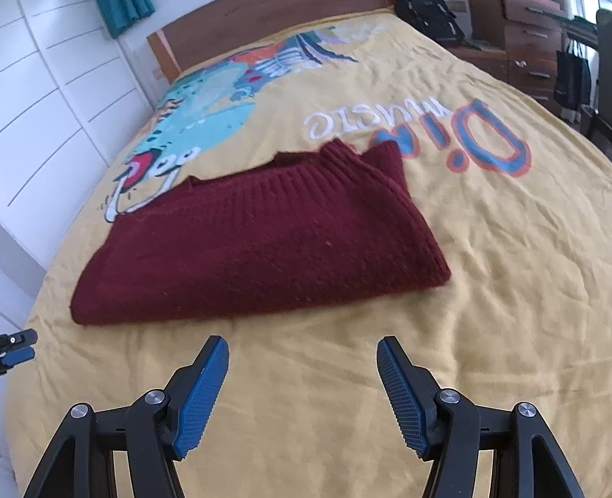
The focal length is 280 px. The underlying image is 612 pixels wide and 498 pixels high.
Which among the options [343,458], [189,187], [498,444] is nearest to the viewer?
[498,444]

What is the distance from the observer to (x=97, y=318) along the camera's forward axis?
30.4 cm

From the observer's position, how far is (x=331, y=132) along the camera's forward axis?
1.447 feet

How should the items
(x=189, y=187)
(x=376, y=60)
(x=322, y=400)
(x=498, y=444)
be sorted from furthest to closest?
(x=376, y=60), (x=189, y=187), (x=322, y=400), (x=498, y=444)

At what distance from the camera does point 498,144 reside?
321 mm

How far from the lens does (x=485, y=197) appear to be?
0.262m

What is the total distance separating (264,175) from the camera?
348 millimetres

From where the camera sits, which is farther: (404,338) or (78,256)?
(78,256)

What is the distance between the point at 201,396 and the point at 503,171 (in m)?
0.377

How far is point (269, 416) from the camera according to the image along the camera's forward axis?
0.639 feet

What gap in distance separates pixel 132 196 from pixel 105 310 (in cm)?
35.4

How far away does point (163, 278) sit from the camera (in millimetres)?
280

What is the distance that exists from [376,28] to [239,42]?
809mm

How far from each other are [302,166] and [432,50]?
0.941 metres

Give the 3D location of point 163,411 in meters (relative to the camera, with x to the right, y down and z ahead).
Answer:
(-0.041, 0.046, 0.063)

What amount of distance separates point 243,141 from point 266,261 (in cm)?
35.8

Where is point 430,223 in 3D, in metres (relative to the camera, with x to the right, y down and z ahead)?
(0.125, -0.027, 0.264)

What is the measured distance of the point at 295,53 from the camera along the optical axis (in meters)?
0.999

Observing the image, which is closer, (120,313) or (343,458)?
(343,458)

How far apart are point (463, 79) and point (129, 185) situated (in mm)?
886

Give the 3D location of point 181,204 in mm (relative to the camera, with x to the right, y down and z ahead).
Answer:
(-180, -66, 376)

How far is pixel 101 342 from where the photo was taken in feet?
0.982

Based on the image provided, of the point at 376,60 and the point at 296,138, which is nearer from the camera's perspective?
the point at 296,138
